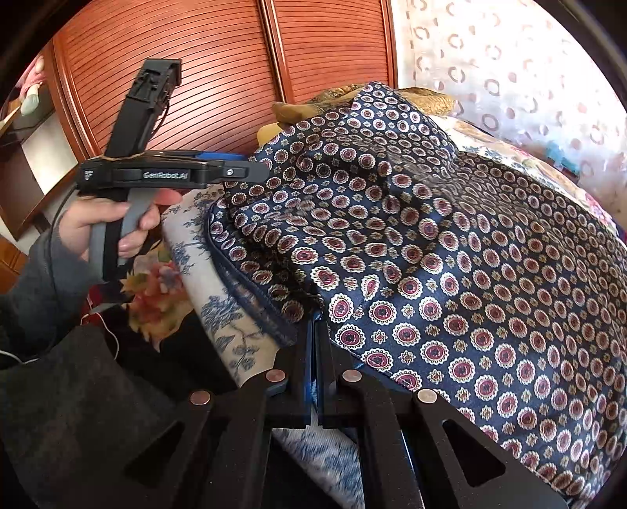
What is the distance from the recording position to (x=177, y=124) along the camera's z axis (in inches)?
21.69

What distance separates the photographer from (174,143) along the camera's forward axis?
1.903ft

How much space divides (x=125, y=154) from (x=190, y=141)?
632mm

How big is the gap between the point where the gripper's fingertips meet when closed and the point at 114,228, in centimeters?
14.4

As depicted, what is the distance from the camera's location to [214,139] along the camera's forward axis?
26.01 inches

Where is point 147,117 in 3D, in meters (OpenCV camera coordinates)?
(-0.109, -0.101, 0.114)

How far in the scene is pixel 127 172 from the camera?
0.10m

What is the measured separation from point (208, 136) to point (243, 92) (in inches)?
7.35

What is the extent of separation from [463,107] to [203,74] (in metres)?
1.91

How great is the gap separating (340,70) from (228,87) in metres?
0.48

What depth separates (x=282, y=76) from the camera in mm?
641

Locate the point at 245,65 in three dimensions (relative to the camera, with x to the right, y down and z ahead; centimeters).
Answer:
(-20.6, -64.5, 56.2)

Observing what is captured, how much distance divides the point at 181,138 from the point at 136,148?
61.7 centimetres

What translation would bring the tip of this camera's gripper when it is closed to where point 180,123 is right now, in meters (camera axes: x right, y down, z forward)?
(-0.383, -0.462, 0.424)

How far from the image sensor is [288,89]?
68.8cm

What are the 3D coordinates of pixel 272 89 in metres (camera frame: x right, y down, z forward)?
(-0.130, -0.615, 0.673)

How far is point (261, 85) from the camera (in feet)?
2.10

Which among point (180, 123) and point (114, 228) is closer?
point (114, 228)

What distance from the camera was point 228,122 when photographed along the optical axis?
65.5 centimetres

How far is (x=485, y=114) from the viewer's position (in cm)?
125.8
